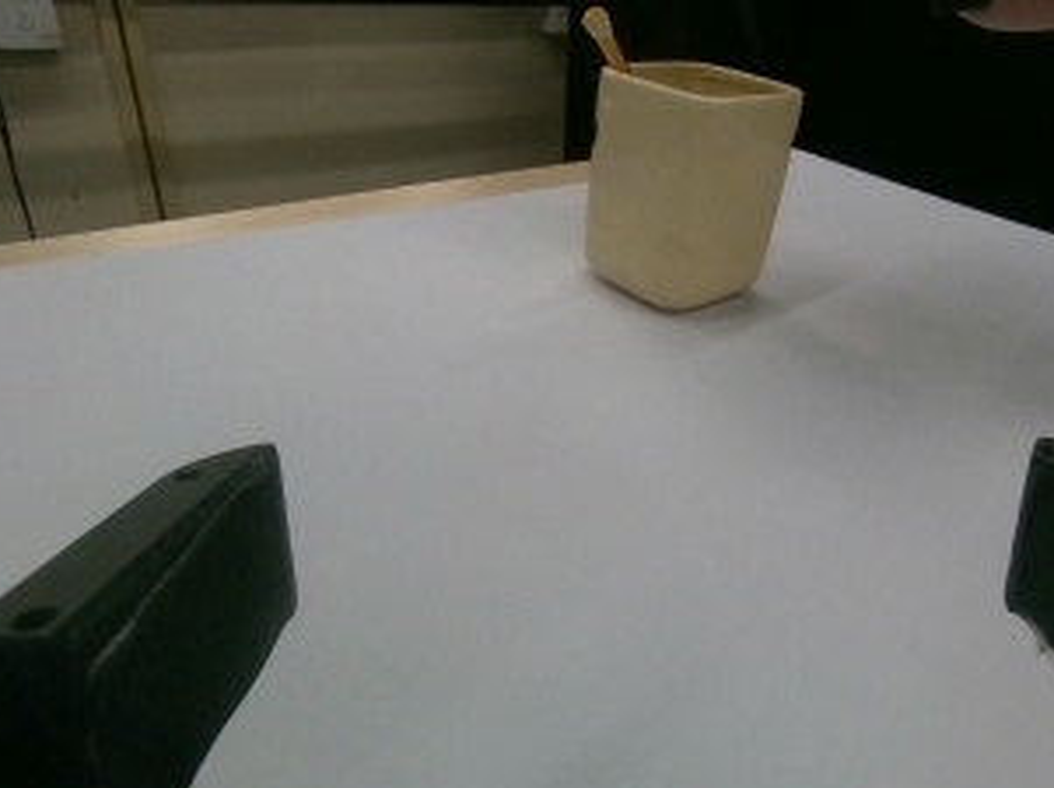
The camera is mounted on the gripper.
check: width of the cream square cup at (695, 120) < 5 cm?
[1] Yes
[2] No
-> 2
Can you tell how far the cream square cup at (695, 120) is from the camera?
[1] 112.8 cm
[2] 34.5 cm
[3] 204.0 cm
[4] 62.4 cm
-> 2
